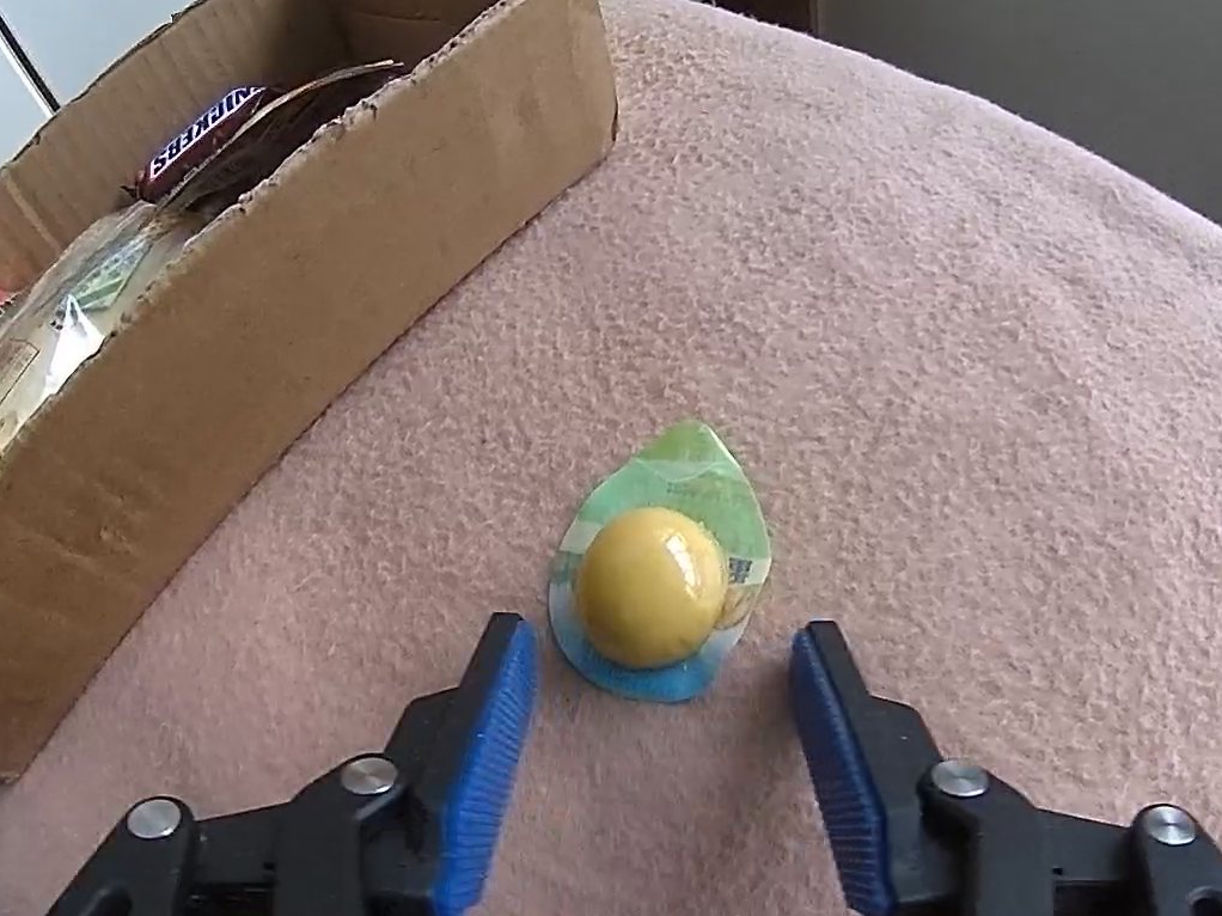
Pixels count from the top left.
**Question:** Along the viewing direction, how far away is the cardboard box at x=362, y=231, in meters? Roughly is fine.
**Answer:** 0.14

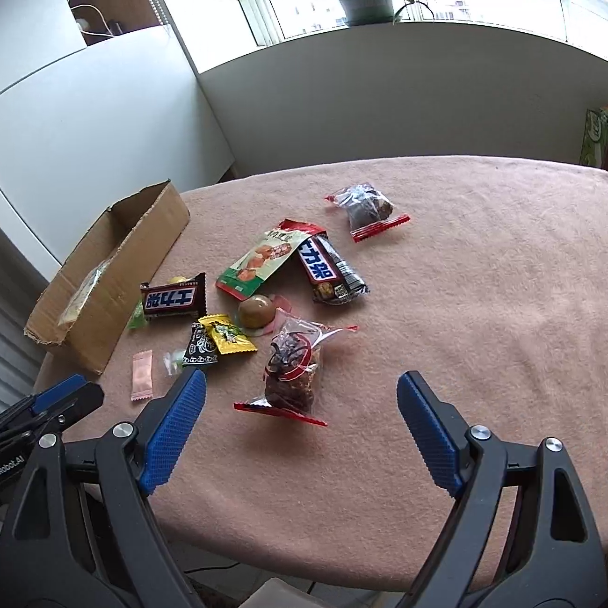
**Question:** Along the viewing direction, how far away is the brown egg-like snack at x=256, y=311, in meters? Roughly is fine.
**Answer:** 0.21

